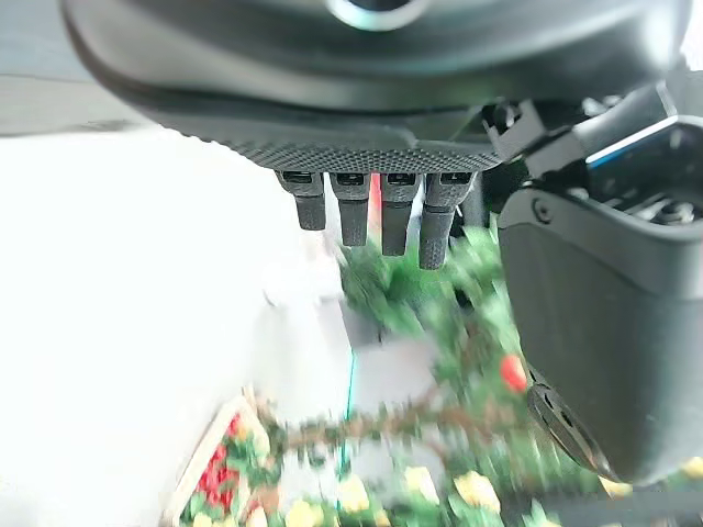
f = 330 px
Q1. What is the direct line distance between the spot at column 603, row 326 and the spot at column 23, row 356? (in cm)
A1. 96.7 cm or so.

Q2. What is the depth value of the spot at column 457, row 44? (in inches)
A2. It's about 1.7 in away.

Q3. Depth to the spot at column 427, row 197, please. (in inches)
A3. I'd say 5.5 in.

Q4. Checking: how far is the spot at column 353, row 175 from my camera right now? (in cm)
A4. I'd say 11.5 cm.

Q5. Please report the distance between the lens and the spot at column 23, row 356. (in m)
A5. About 0.661 m from the camera.

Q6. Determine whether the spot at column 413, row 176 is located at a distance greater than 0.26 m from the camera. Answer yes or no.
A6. no

